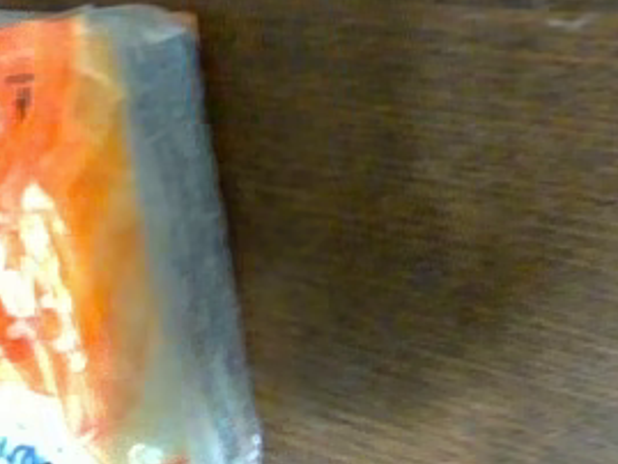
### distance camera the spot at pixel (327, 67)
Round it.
About 4 inches from the camera.

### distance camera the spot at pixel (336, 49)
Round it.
About 4 inches from the camera.

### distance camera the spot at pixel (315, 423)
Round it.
About 4 inches from the camera.

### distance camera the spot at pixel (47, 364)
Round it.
About 4 inches from the camera.

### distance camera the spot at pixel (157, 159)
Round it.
About 3 inches from the camera.

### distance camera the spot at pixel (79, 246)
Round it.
About 3 inches from the camera.

